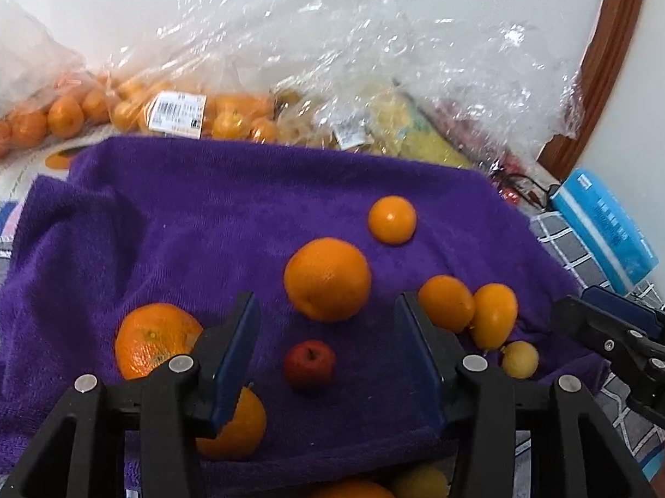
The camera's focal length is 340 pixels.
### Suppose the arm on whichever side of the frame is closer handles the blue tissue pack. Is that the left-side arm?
No.

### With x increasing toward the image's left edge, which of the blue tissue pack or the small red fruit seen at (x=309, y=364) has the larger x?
The small red fruit.

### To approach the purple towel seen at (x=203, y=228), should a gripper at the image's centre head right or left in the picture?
Left.

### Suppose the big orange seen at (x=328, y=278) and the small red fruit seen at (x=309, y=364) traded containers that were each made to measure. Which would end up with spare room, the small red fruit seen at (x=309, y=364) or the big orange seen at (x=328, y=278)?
The small red fruit.

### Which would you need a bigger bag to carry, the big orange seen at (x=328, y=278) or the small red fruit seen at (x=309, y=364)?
The big orange.

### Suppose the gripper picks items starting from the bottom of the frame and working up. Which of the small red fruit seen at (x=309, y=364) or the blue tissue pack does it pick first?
The small red fruit.

